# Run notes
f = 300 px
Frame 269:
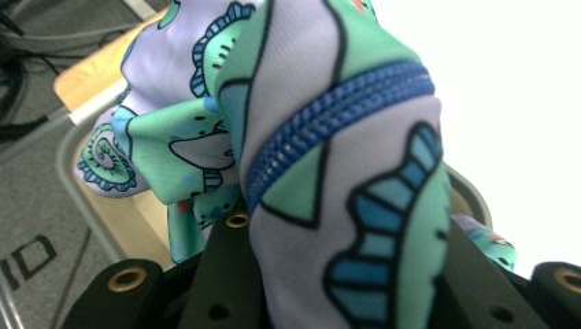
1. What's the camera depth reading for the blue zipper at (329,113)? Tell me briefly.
Maybe 5.5cm.
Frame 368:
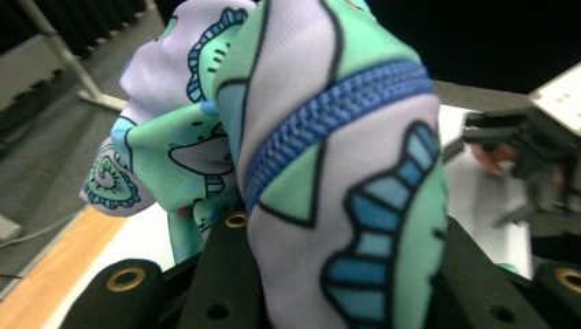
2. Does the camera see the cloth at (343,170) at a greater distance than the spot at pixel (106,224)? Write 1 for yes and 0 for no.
0
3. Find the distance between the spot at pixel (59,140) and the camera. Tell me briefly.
Approximately 151.1cm.
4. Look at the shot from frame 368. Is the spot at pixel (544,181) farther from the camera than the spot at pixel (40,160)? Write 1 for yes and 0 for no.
0
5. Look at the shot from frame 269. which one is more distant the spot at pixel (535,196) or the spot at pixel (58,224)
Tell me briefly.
Farther: the spot at pixel (58,224)
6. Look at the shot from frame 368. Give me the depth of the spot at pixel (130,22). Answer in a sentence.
The depth is 220.3cm.
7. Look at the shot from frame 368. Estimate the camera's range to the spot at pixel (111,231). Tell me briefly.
Maybe 43.4cm.
